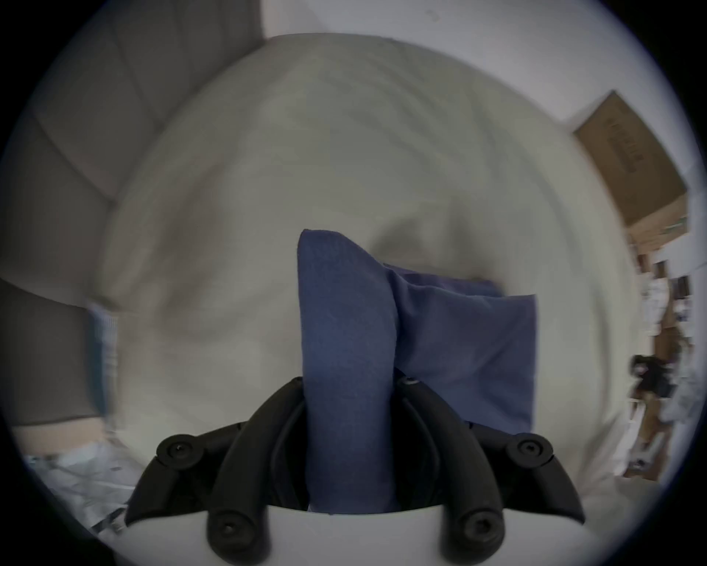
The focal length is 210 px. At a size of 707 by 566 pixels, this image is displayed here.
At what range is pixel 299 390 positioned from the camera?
89 mm

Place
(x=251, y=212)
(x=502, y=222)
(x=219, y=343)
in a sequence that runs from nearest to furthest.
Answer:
(x=219, y=343) → (x=251, y=212) → (x=502, y=222)

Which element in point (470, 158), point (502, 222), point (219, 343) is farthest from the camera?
point (470, 158)

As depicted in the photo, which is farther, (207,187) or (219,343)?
(207,187)

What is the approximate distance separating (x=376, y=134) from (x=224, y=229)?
19.6 cm

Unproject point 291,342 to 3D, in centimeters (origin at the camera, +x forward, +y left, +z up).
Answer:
(14.9, 4.7, -4.4)

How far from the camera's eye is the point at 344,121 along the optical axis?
0.208 meters

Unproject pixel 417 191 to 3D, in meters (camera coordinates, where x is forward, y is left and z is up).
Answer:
(0.188, -0.063, 0.091)

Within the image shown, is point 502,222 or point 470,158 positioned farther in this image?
point 470,158

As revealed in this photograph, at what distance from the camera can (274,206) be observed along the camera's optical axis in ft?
0.570

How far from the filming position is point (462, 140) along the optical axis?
8.69 inches

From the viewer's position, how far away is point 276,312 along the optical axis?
154 mm

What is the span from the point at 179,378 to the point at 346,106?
0.368 meters

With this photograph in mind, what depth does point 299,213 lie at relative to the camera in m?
0.174

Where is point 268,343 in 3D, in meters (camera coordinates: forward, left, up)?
(0.148, 0.065, -0.046)

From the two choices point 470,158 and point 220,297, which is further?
point 470,158

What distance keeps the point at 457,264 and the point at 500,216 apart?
0.316ft

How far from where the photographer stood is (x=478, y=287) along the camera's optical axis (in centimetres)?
16.7

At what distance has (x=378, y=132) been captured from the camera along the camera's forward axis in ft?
0.677

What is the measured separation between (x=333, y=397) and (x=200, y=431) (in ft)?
0.530

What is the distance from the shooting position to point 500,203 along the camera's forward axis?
0.198 m

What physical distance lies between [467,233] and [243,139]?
0.276 meters

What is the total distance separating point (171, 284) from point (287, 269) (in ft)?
0.403
